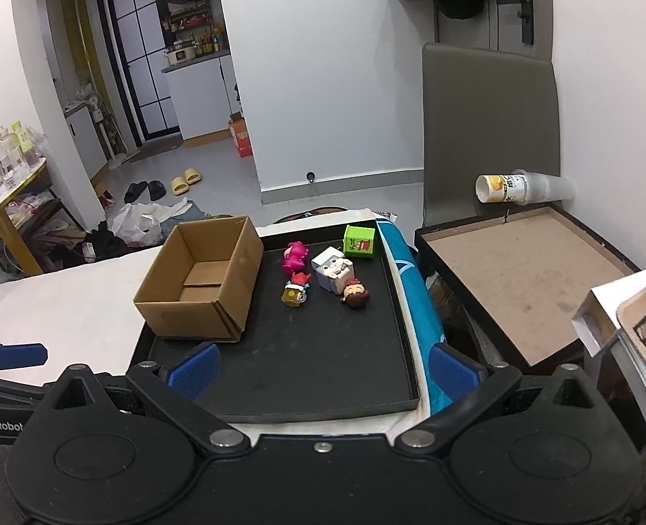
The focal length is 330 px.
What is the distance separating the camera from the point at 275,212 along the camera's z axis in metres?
1.66

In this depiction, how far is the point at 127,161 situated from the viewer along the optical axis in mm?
2776

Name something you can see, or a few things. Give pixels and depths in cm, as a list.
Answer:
- framed brown board (519, 279): 52.5 cm

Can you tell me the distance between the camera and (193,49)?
7.044 ft

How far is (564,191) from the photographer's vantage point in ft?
2.13

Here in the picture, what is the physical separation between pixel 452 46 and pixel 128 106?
11.261 feet

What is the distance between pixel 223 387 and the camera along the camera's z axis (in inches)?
16.99

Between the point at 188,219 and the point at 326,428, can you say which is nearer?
the point at 326,428

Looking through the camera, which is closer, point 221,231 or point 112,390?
point 112,390

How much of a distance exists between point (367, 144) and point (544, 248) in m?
1.17

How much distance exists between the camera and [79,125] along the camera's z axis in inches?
85.59

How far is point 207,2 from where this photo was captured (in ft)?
6.96

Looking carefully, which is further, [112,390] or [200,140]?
[200,140]

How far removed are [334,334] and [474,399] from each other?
0.42 meters

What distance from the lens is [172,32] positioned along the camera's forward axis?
88.33 inches

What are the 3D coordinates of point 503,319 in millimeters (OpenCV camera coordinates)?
(290, 90, 460)

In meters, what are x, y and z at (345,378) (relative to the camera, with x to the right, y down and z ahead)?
(0.031, 0.159, 0.424)

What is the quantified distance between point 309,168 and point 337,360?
1.36 meters
